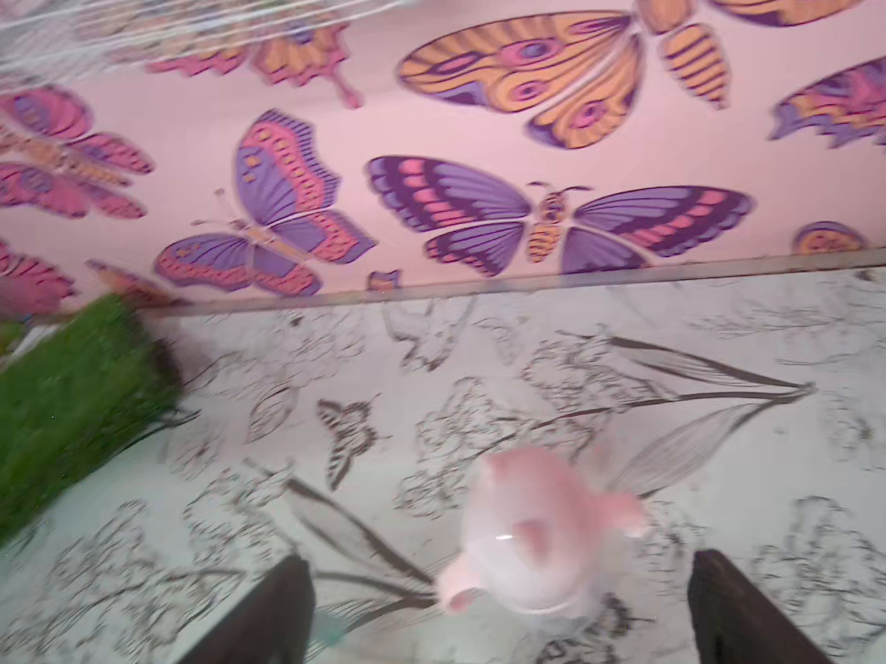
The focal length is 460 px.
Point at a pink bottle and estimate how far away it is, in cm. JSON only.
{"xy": [537, 522], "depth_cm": 19.5}
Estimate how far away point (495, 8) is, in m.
0.34
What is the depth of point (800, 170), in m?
0.42
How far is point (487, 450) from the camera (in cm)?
41.5
